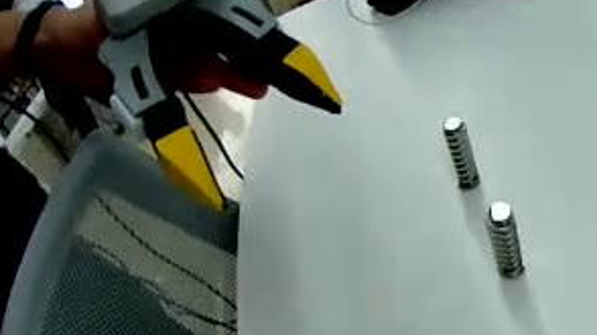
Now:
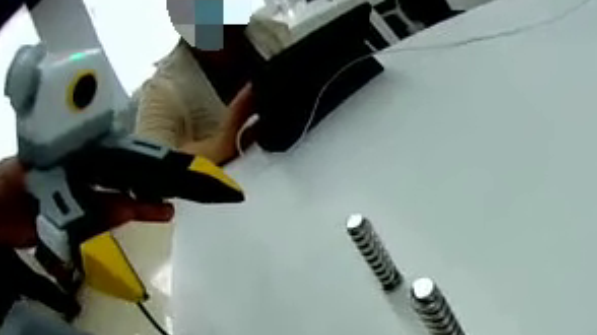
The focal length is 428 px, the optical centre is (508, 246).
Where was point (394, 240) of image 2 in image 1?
[482, 142]
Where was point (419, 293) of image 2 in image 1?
[495, 216]
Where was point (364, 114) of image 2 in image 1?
[480, 1]
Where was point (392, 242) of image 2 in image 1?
[480, 143]
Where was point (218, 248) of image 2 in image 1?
hidden
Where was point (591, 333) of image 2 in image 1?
out of view
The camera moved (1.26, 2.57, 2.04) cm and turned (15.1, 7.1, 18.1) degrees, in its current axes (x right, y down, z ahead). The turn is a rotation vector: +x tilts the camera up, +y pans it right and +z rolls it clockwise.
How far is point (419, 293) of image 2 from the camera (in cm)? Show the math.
In image 1: (495, 216)
Lens distortion: small
Corrected for the turn = (495, 216) rotated by (-15.1, -7.1, -18.1) degrees = (450, 343)
Disparity in y = 343 - 293 = 50 px
Pixels from centre = 343 - 246 = 97 px
Depth = (focal length * move down - pixels from centre * move ahead) / disparity = (428 * 2.57 - 97 * 2.04) / 50 = (1099.96 - 197.88) / 50 = 902.08 / 50 = 18.0 cm
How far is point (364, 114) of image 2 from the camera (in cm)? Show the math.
In image 1: (480, 1)
Lens distortion: too large to triangulate
Depth by eye ~ 50.8 cm
